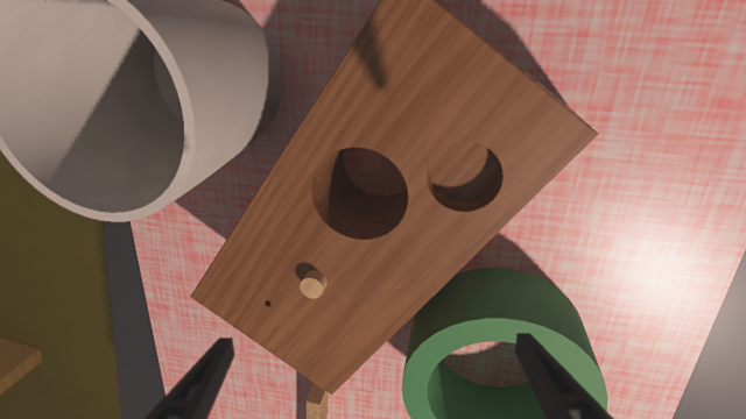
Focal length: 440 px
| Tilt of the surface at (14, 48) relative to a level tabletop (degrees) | 88 |
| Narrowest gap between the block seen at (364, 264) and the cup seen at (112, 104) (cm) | 1.8 |
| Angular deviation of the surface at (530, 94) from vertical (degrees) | 90 |
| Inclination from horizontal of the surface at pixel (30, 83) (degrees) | 88 |
